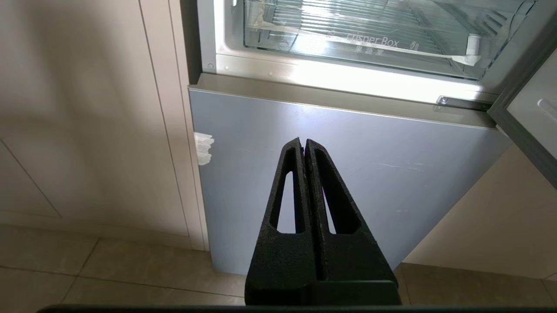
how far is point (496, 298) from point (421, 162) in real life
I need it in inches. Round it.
34 inches.
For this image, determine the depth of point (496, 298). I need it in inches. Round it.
41 inches.
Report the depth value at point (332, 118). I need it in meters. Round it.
0.52 meters.
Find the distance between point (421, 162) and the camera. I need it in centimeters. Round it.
58 centimeters.
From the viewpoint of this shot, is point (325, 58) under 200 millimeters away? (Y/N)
N.
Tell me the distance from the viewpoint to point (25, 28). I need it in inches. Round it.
21 inches.
